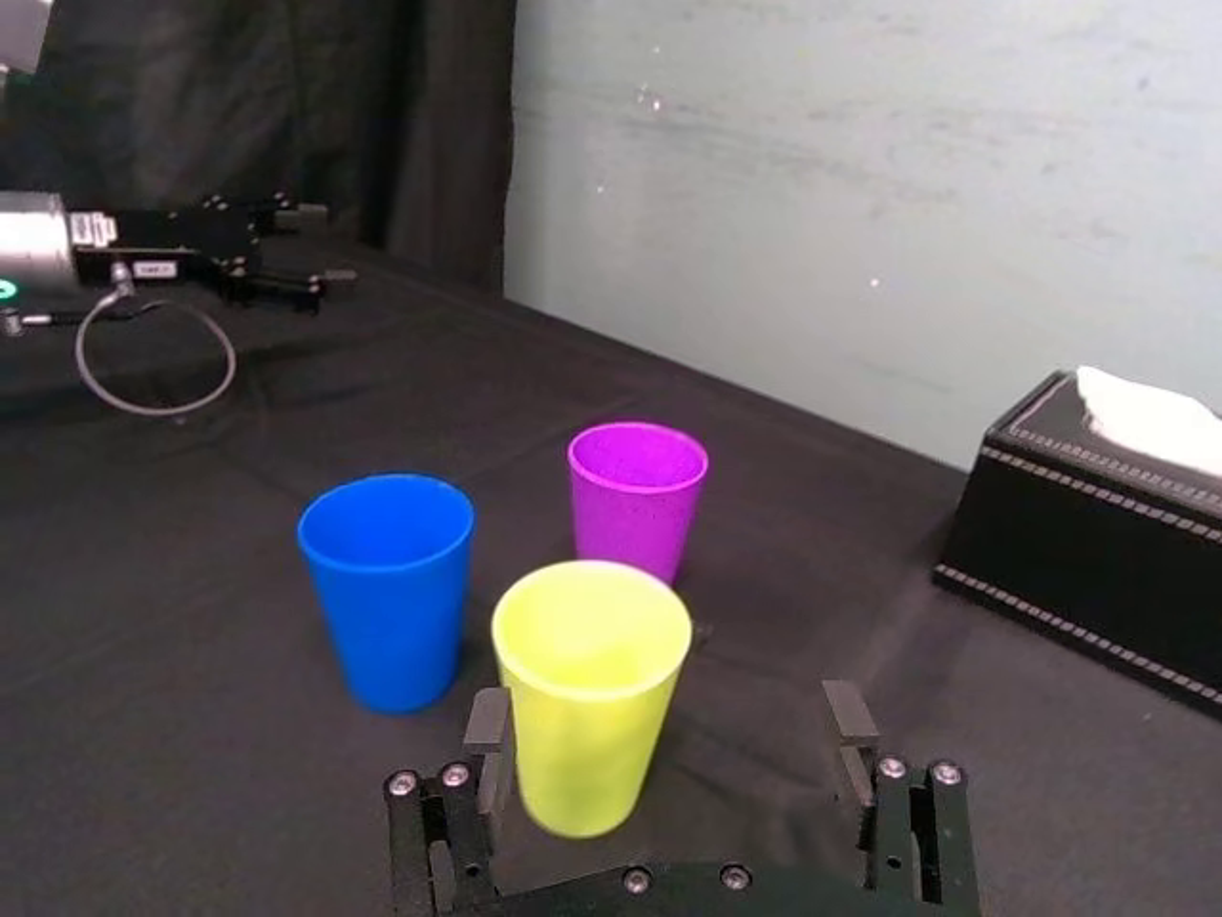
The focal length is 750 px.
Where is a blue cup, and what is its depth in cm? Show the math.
Position in the image: (384, 539)
Endpoints: (369, 478), (444, 693)
Size in the image = sqrt((444 - 369)^2 + (693 - 478)^2) = 228 px
Actual size: about 9.4 cm
Depth = focal length * actual size / size in the image = 750 * 9.4 / 228 = 30.9 cm
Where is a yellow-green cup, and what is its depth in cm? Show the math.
Position in the image: (592, 635)
Endpoints: (579, 562), (625, 817)
Size in the image = sqrt((625 - 579)^2 + (817 - 562)^2) = 259 px
Actual size: about 9.2 cm
Depth = focal length * actual size / size in the image = 750 * 9.2 / 259 = 26.6 cm
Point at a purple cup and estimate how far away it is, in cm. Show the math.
Position in the image: (617, 516)
Endpoints: (572, 478), (693, 512)
Size in the image = sqrt((693 - 572)^2 + (512 - 478)^2) = 126 px
Actual size: about 5.6 cm
Depth = focal length * actual size / size in the image = 750 * 5.6 / 126 = 33.3 cm
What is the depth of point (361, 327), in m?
0.677
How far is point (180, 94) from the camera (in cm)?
76.5
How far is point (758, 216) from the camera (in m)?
0.844
